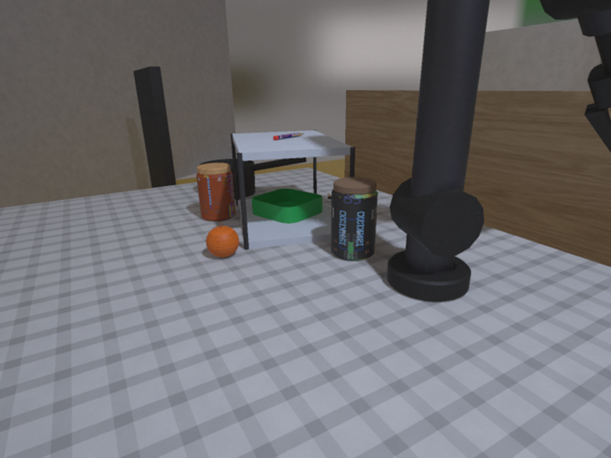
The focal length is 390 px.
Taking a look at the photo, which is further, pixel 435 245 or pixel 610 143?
pixel 610 143

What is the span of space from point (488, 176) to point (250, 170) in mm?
695

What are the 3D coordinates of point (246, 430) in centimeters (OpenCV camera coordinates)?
(-5.9, 20.1, 38.5)

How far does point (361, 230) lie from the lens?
72.4 centimetres

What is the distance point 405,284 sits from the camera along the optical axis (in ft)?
2.017

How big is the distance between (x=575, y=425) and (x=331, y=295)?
0.345m

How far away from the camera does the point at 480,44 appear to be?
1.674 feet

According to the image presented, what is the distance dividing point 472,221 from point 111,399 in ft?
1.719

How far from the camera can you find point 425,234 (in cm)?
56.7

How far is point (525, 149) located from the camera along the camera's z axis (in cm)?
99.9

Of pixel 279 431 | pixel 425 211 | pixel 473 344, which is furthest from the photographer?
pixel 425 211

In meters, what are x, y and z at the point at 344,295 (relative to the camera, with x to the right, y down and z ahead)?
(0.064, 0.107, 0.630)

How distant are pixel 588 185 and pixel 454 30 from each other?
2.034 feet

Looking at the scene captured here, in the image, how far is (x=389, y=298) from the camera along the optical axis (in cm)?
61.7

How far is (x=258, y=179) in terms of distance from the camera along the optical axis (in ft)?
4.636

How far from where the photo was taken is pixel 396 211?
637mm

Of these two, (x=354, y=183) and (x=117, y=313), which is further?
(x=354, y=183)
